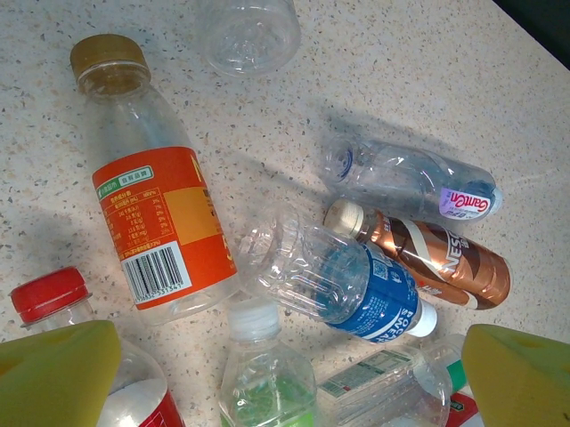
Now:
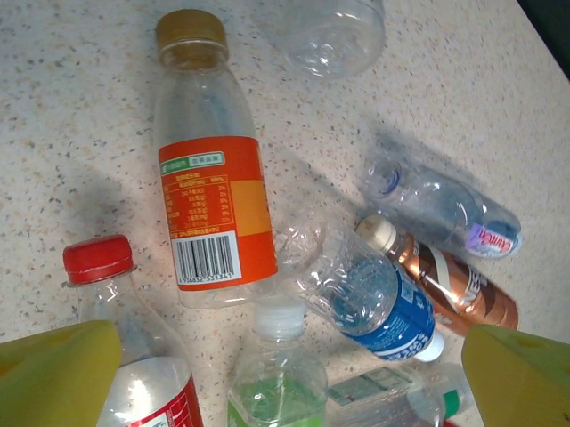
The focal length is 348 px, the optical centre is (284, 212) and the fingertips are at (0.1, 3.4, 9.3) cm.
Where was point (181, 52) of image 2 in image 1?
[97, 78]
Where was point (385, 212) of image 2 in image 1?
[349, 194]
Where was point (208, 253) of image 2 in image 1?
[154, 268]
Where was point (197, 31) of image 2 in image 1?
[108, 55]
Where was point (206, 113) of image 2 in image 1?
[129, 131]
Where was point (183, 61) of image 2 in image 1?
[100, 86]
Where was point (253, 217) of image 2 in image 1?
[195, 224]
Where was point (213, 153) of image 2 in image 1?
[140, 169]
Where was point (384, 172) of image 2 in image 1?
[339, 155]
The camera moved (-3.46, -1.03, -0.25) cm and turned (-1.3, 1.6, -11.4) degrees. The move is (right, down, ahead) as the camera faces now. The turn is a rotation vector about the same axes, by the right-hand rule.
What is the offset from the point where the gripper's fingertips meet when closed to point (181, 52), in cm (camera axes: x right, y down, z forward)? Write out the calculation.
Same point in image 1: (97, 78)
Lens distortion: small
Corrected for the turn = (97, 78) rotated by (1.3, -1.6, 11.4) degrees = (114, 31)
Parallax in x = 114 - 181 = -67 px
Pixels from centre = 114 - 284 = -170 px
Depth = (focal length * move right - pixels from centre * move ahead) / parallax = (348 * (-3.46) - (-170) * (-0.25)) / (-67) = (-1204.08 - 42.5) / (-67) = -1246.58 / (-67) = 18.6 cm
Right of the camera: about -5.6 cm
Down from the camera: about -8.6 cm
From the fingertips = (right, down, depth) - fingertips = (-5.6, -8.6, 18.6) - (0.1, 3.4, 9.3) = (-5.7, -12.0, 9.3) cm
Between the fingers? no
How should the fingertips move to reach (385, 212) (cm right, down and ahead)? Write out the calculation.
Same point in image 1: (349, 194)
Lens distortion: small
Corrected for the turn = (349, 194) rotated by (1.3, -1.6, 11.4) degrees = (342, 198)
Parallax in x = 342 - 385 = -43 px
Pixels from centre = 342 - 284 = 58 px
Depth = (focal length * move right - pixels from centre * move ahead) / parallax = (348 * (-3.46) - 58 * (-0.25)) / (-43) = (-1204.08 - (-14.5)) / (-43) = -1189.58 / (-43) = 27.7 cm
Right of the camera = (x - centre x) * depth / focal length = (385 - 284) * 27.7 / 348 = 8.0 cm
Down from the camera = (y - centre y) * depth / focal length = (212 - 212) * 27.7 / 348 = 0.0 cm
From the fingertips = (right, down, depth) - fingertips = (8.0, 0.0, 27.7) - (0.1, 3.4, 9.3) = (7.9, -3.4, 18.4) cm
Between the fingers? no
